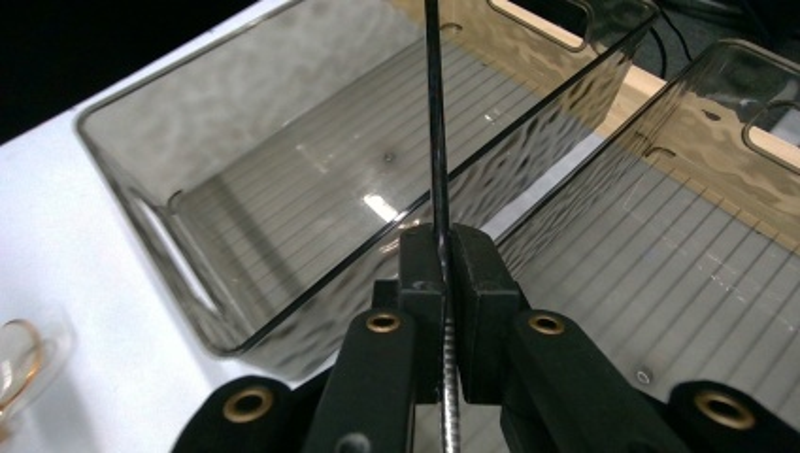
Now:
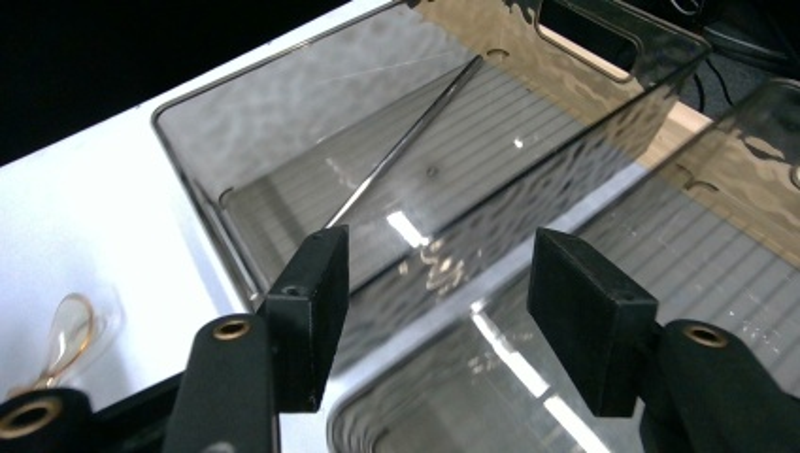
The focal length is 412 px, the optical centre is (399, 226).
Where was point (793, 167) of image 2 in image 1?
[745, 126]
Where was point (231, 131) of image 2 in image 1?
[170, 131]
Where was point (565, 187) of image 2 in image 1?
[522, 165]
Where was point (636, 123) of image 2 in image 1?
[591, 93]
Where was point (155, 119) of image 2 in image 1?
[79, 126]
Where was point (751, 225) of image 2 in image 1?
[710, 188]
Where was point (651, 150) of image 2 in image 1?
[610, 118]
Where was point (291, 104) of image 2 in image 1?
[234, 97]
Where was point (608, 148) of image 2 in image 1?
[564, 120]
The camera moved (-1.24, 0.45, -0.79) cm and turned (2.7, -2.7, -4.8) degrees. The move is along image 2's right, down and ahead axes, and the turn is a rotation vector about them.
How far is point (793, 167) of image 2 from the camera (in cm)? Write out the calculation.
Same point in image 1: (745, 126)
Lens distortion: small
Corrected for the turn = (745, 126) rotated by (-2.7, 2.7, 4.8) degrees = (783, 173)
Disparity in x = 783 - 793 = -10 px
Pixels from centre = 783 - 399 = 384 px
Depth = (focal length × move right - pixels from centre × move ahead) / disparity = (412 × (-1.24) - 384 × (-0.79)) / (-10) = (-510.88 - (-303.36)) / (-10) = -207.52 / (-10) = 20.8 cm
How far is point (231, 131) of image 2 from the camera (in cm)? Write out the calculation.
Same point in image 1: (170, 131)
Lens distortion: small
Corrected for the turn = (170, 131) rotated by (-2.7, 2.7, 4.8) degrees = (205, 136)
Disparity in x = 205 - 231 = -26 px
Pixels from centre = 205 - 399 = -194 px
Depth = (focal length × move right - pixels from centre × move ahead) / disparity = (412 × (-1.24) - (-194) × (-0.79)) / (-26) = (-510.88 - 153.26) / (-26) = -664.14 / (-26) = 25.5 cm
